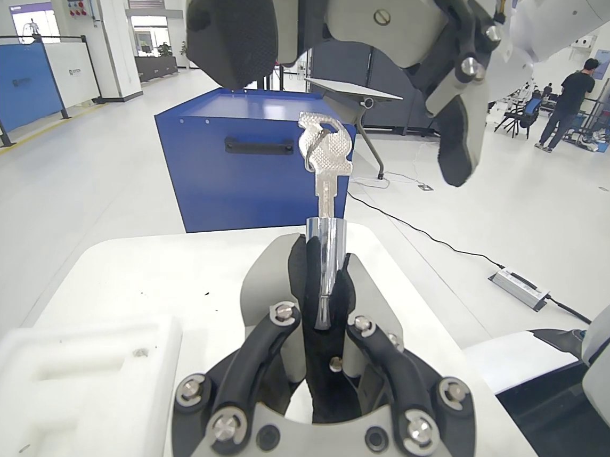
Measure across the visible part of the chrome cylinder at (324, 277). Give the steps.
Physical size ~ 4.9 cm
Edges: (323, 329), (326, 217)
Size in the image = sqrt((326 - 323)**2 + (329 - 217)**2) = 112 px
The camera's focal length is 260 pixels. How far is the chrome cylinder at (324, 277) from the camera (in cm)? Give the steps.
Distance = focal length * physical size / size in the image = 260 * 4.9 / 112 = 11.4 cm
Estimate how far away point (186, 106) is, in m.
0.595
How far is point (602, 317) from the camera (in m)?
0.328
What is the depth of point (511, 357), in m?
0.659
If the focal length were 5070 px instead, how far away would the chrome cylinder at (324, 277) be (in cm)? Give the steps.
Distance = focal length * physical size / size in the image = 5070 * 4.9 / 112 = 221.8 cm
